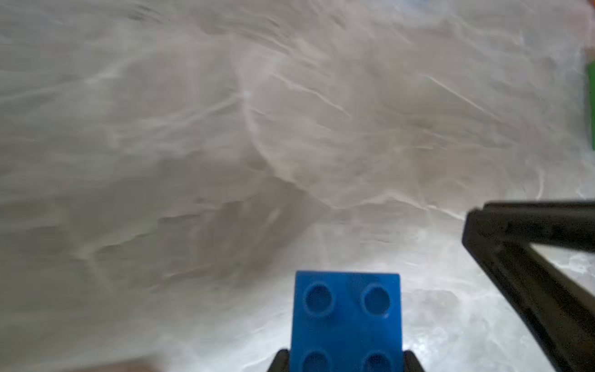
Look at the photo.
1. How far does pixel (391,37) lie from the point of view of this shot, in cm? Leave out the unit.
18.9
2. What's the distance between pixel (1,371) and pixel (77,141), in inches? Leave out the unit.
3.9
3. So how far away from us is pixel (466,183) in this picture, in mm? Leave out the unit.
183
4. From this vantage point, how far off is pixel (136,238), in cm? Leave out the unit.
16.3
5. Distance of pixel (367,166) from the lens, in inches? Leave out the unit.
7.0
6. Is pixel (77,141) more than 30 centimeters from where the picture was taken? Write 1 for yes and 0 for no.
0
